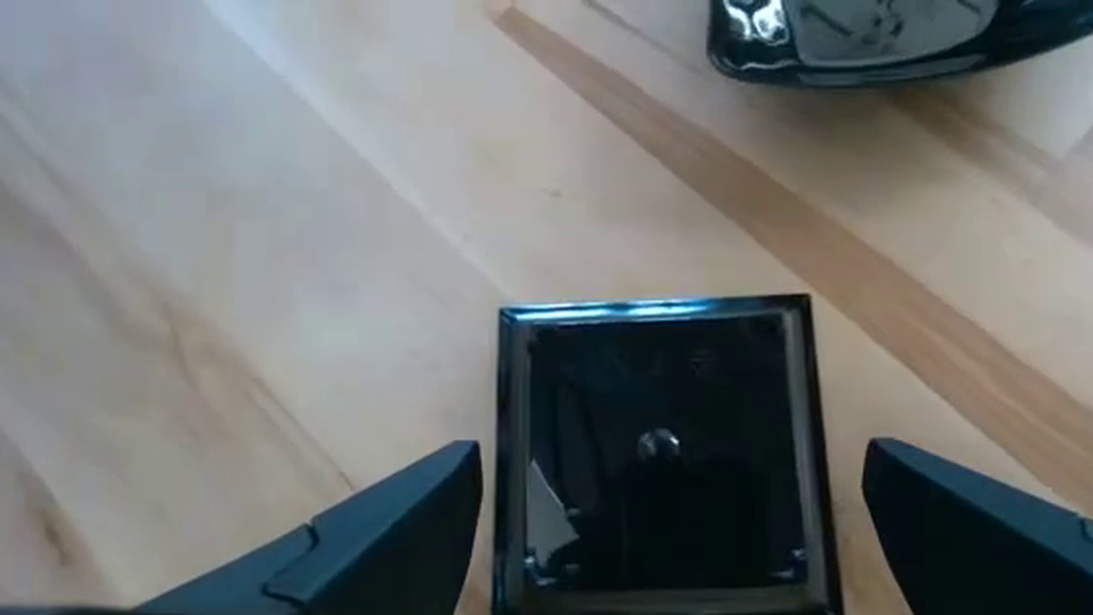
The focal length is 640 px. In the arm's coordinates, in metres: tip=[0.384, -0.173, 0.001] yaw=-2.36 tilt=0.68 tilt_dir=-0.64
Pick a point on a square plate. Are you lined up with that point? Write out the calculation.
Square plate: pixel (665, 519)
Where the gripper would land if lowered straight down: (689, 469)
Offset right in the image ≈ -0.004 m
Offset up in the image ≈ -0.009 m
Image right, in the arm's axes = (cos(yaw), sin(yaw)) = (cos(-2.36), sin(-2.36)) = (-0.710, -0.704)
Image up, in the arm's axes = (-sin(yaw), cos(yaw)) = (0.704, -0.710)
Move = offset right · image right + offset up · image up = -0.004 · (-0.710, -0.704) + (-0.009) · (0.704, -0.710) = (-0.003, 0.009) m
Goal = tip + move = (0.384, -0.173) + (-0.003, 0.009) = (0.381, -0.164) m
Length of the move = √((-0.003)² + 0.009²) = 0.009 m
Lined up (within 0.02 m)? 0.009 < 0.02, so yes
